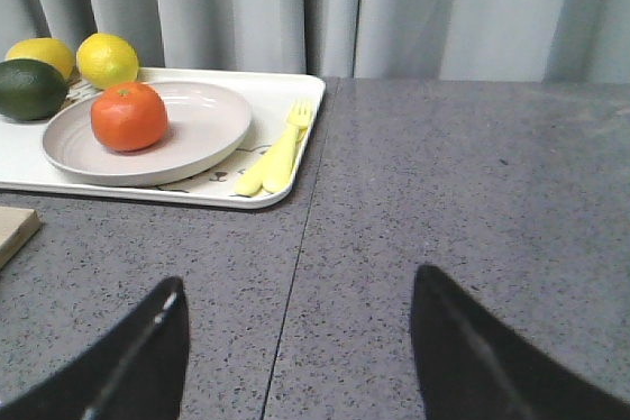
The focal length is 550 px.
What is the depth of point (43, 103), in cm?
58.6
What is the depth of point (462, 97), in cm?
63.0
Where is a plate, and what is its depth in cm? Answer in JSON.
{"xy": [210, 117], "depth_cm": 60.3}
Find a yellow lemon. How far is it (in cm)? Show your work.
Position in the image: (108, 61)
Edges: (77, 67), (135, 50)
Size in pixels = √((135 - 77)² + (67 - 50)²) = 60 px
Actual size ≈ 6.6 cm
Distance from the camera = focal length · actual size / size in pixels = 550 · 6.6 / 60 = 60.5 cm
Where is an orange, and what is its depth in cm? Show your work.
Position in the image: (130, 120)
Edges: (91, 125), (165, 108)
Size in pixels = √((165 - 91)² + (125 - 108)²) = 76 px
Actual size ≈ 6.9 cm
Distance from the camera = focal length · actual size / size in pixels = 550 · 6.9 / 76 = 49.9 cm
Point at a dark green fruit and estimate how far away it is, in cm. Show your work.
Position in the image: (23, 89)
Edges: (9, 116), (36, 61)
Size in pixels = √((36 - 9)² + (116 - 61)²) = 61 px
Actual size ≈ 6.5 cm
Distance from the camera = focal length · actual size / size in pixels = 550 · 6.5 / 61 = 58.6 cm
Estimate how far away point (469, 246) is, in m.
0.407
